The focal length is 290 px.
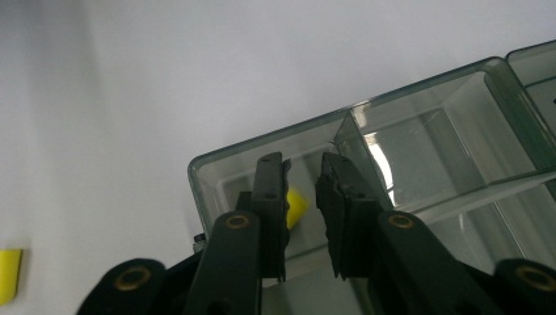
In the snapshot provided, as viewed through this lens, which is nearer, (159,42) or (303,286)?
(303,286)

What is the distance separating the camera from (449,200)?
0.442ft

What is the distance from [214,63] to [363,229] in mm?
126

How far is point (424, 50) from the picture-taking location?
0.516 ft

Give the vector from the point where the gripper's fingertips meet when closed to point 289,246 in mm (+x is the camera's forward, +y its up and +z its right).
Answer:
(22, -33, -3)

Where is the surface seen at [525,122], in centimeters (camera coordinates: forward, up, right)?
(10.5, 1.3, 9.3)

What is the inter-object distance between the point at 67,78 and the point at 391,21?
0.615 feet

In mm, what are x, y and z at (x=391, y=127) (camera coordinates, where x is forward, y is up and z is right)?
(145, 16, 59)

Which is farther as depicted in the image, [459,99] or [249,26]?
[249,26]

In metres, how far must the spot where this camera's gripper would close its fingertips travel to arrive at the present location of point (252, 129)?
0.049

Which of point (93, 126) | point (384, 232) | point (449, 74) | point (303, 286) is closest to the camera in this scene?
point (384, 232)

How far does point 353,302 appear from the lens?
12.7 centimetres

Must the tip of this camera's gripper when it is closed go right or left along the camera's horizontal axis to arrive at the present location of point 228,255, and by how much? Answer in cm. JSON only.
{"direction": "left", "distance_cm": 1.9}

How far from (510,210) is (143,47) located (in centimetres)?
20.9

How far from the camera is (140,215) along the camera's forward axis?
140 millimetres

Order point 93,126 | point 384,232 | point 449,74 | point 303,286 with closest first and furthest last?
1. point 384,232
2. point 449,74
3. point 303,286
4. point 93,126

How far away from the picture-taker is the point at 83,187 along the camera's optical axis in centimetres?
14.4

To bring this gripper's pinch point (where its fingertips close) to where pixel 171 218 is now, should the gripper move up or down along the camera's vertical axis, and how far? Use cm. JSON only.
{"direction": "down", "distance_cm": 2.1}

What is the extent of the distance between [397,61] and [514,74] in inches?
2.41

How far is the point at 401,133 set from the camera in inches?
5.68

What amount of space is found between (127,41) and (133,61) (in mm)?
14

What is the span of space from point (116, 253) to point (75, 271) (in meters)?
0.020

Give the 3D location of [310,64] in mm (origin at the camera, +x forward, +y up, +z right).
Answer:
(158, 52, 19)

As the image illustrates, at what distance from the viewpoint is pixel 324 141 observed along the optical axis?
0.136 meters

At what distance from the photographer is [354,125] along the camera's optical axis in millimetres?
105

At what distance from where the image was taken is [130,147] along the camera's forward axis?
0.149 metres

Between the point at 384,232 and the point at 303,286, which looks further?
the point at 303,286
